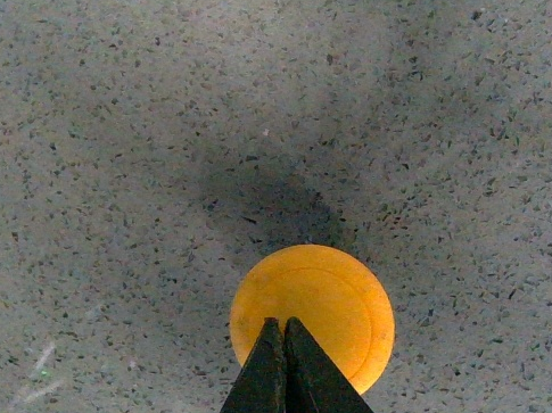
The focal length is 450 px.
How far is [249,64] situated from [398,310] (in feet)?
0.335

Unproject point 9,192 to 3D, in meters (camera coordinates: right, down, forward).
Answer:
(-0.109, -0.006, 0.178)

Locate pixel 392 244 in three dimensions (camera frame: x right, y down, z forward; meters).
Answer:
(0.040, 0.013, 0.158)

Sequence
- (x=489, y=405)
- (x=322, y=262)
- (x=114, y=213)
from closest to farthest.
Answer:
(x=322, y=262) < (x=489, y=405) < (x=114, y=213)

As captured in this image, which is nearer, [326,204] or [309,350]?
[309,350]

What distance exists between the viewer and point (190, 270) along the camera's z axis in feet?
0.549

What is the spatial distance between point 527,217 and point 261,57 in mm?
107

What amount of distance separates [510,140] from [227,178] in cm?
9.8

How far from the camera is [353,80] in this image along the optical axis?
0.162 m

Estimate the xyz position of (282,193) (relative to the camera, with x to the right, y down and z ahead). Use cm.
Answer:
(0.2, -0.4, 16.6)

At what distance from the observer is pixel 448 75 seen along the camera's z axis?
160mm

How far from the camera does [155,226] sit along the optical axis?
17.1 cm

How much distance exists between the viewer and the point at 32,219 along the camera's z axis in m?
0.176

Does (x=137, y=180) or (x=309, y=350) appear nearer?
(x=309, y=350)

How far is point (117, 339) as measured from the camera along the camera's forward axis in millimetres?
169

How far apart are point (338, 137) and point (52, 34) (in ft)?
0.397

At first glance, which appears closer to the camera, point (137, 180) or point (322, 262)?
point (322, 262)

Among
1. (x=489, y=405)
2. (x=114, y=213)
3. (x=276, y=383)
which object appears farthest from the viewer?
(x=114, y=213)

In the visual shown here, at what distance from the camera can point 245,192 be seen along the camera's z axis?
16.6cm

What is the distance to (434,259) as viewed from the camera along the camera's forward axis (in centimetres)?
15.7

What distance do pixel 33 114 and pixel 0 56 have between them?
0.028 metres

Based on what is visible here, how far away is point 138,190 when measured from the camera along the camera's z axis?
0.565 feet

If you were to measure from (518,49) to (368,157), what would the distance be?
60 mm
